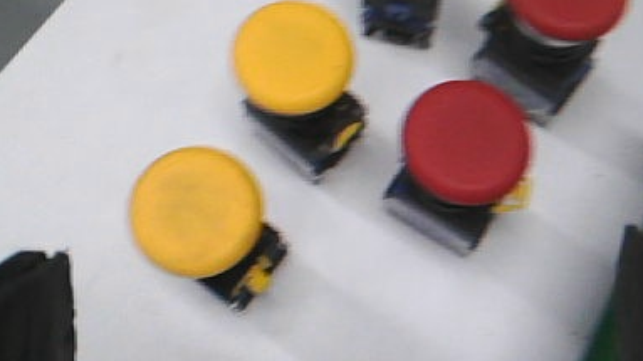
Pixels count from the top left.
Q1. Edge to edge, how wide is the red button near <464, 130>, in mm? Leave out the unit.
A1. 36

